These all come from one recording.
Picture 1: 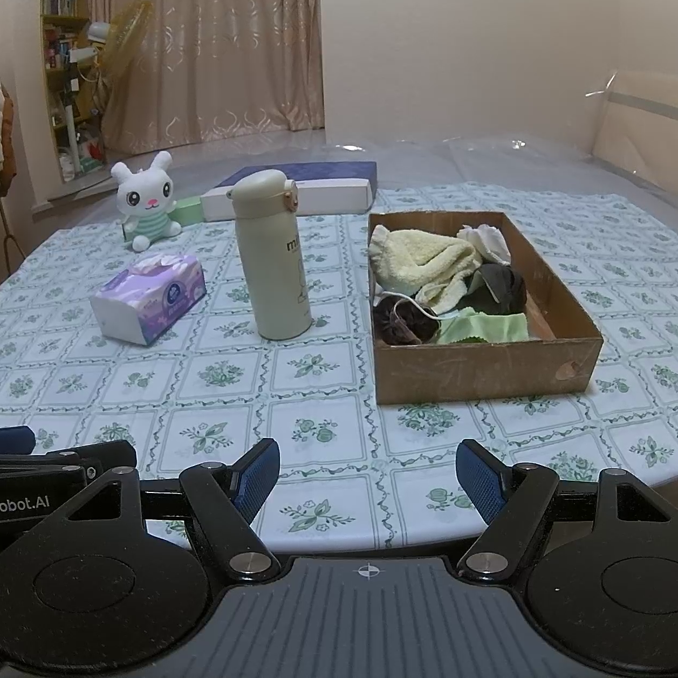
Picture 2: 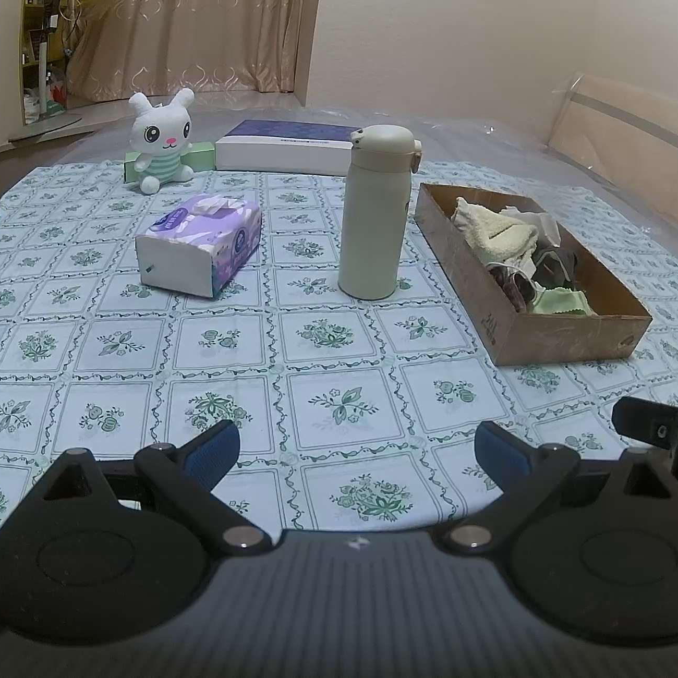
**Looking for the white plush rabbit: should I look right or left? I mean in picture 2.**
left

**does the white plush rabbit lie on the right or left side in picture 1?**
left

